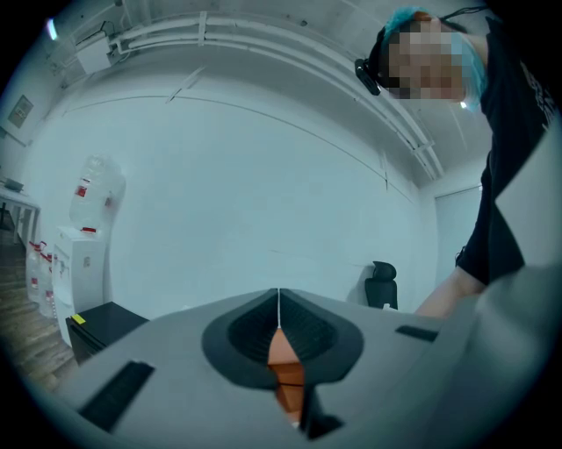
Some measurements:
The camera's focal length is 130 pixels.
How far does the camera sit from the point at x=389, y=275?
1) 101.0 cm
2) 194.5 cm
1
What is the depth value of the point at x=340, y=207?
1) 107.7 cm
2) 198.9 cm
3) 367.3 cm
1
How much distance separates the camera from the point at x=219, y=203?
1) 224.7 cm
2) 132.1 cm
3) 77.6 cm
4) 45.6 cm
3
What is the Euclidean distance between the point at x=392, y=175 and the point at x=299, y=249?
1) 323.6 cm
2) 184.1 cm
2
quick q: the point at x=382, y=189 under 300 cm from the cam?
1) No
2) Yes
2
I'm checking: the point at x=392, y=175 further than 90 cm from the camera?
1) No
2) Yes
2
